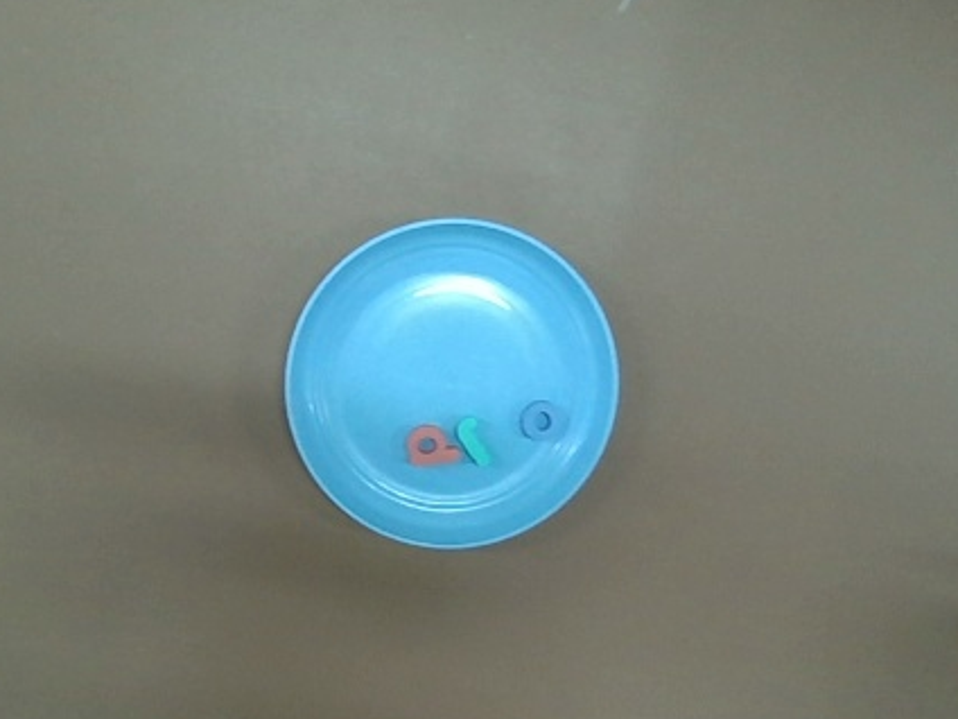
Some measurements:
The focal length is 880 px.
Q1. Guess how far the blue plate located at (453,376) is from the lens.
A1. About 53.9 cm

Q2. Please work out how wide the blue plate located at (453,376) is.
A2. About 19.8 cm

